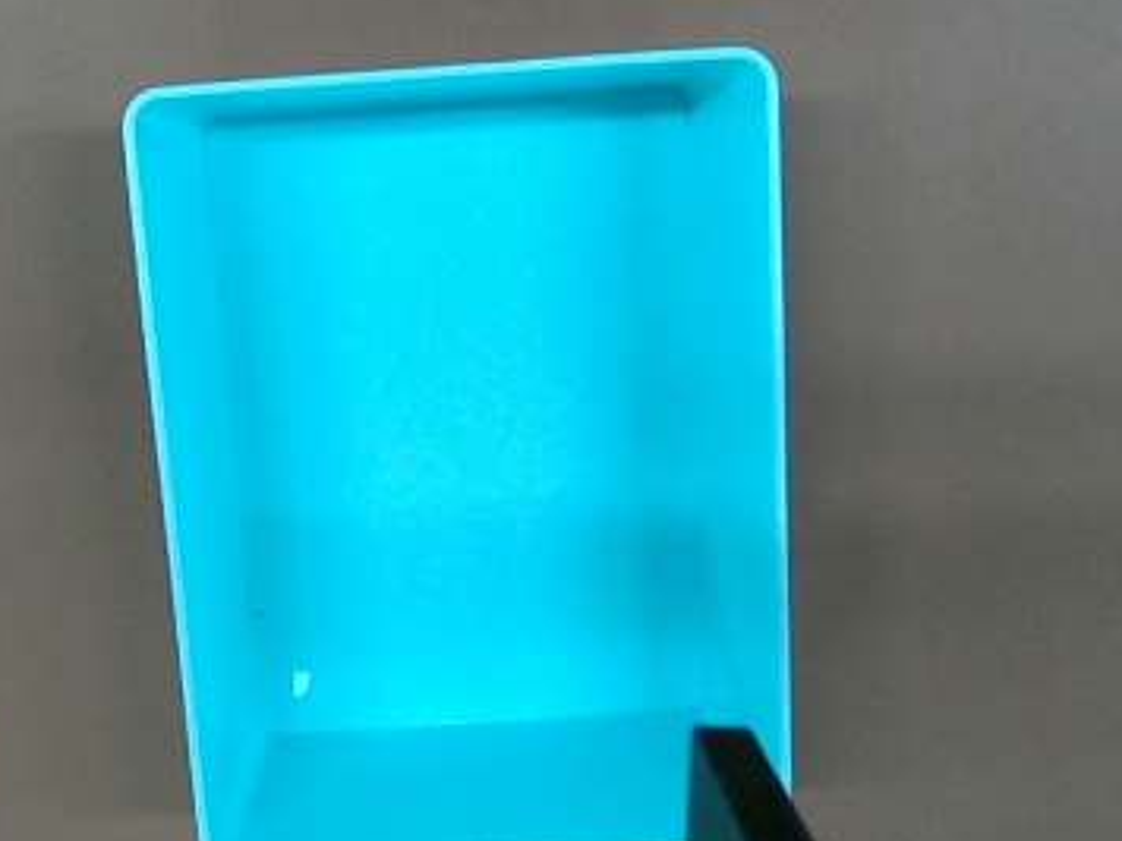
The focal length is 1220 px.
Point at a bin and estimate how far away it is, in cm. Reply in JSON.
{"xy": [776, 370], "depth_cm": 46.4}
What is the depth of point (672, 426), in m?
0.566
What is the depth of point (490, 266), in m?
0.555
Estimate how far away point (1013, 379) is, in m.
0.566
